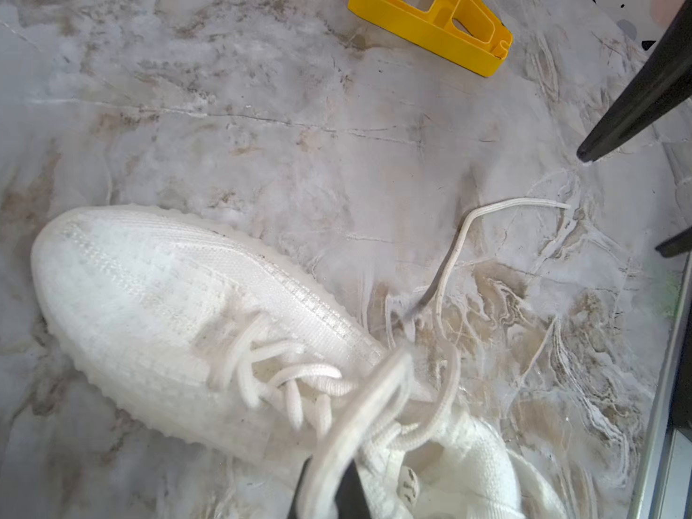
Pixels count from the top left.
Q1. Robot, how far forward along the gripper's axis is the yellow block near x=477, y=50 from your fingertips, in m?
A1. About 0.241 meters.

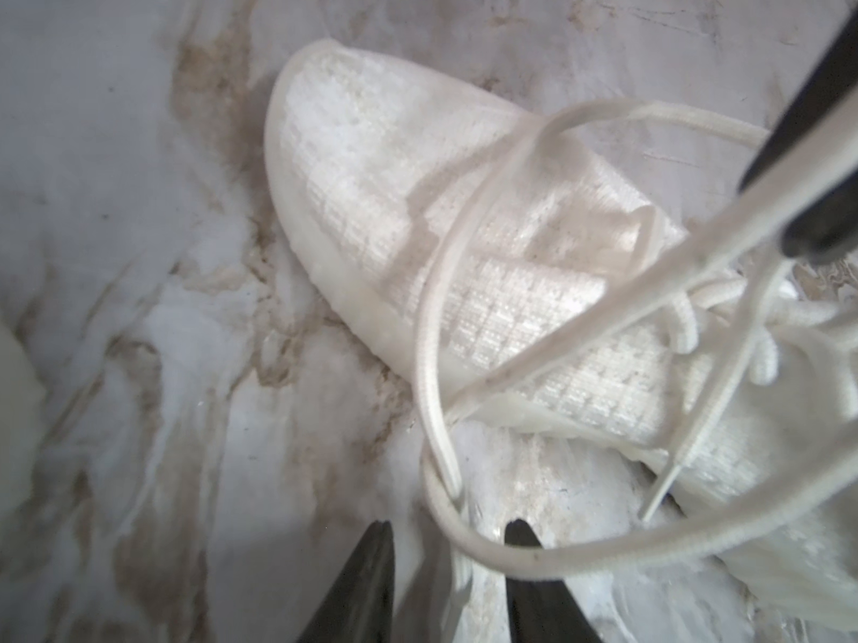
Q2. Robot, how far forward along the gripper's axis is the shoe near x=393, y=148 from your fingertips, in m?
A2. About 0.033 meters.

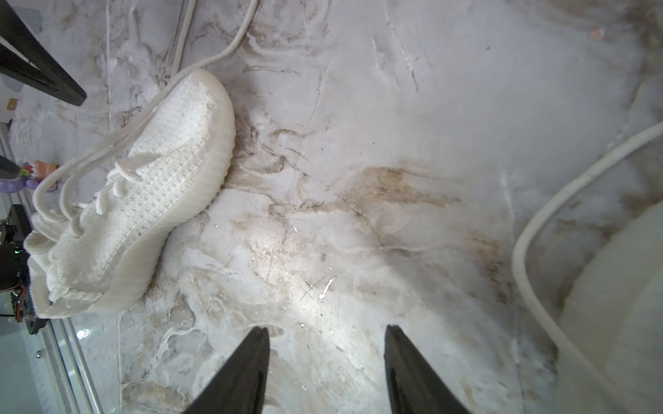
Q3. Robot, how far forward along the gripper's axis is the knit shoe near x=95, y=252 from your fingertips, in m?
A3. About 0.082 meters.

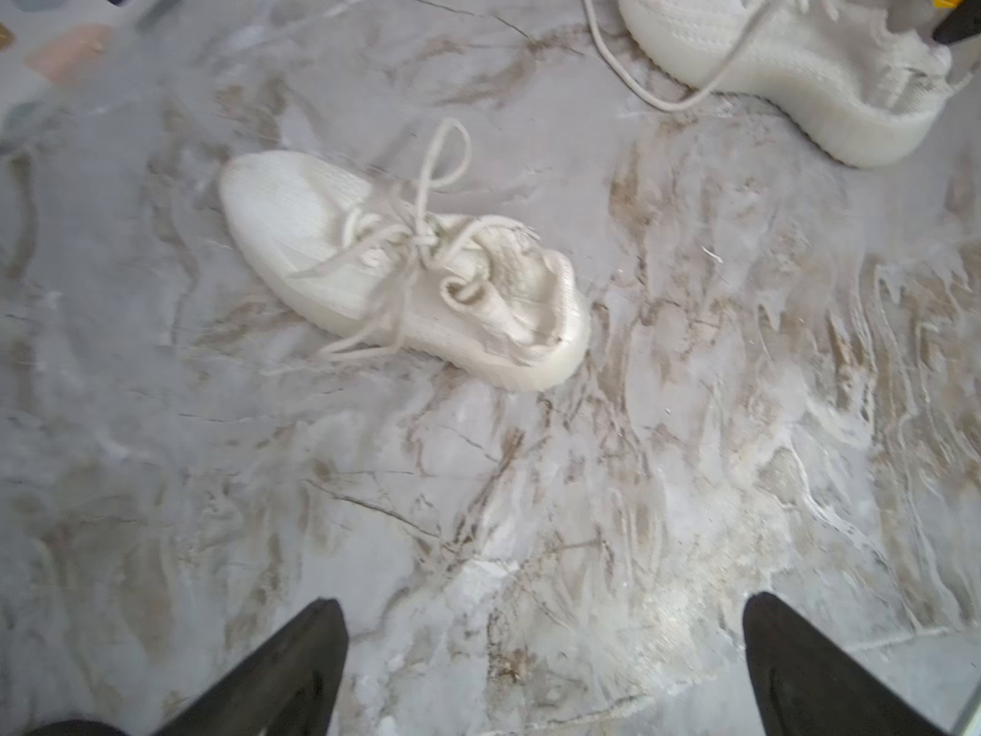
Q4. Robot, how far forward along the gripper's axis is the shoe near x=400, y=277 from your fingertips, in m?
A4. About 0.165 meters.

